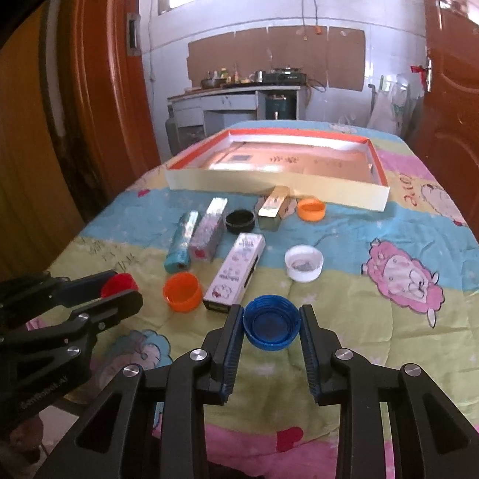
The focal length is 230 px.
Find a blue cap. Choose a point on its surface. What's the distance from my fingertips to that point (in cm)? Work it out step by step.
Where the fingertips would meet: pixel (275, 315), depth ≈ 12.9 cm
Blue cap: pixel (272, 327), depth ≈ 11.4 cm
Forward = object depth − fingertip depth = 11.4 − 12.9 = -1.5 cm
Right of the fingertips ≈ -0.1 cm
Down from the fingertips ≈ 0.2 cm
Straight-line distance = √(forward² + right² + down²) = √((-1.5)² + (-0.1)² + 0.2²) = 1.5 cm
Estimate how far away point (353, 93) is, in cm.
161.4
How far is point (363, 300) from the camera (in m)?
0.160
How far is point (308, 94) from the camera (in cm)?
166.4
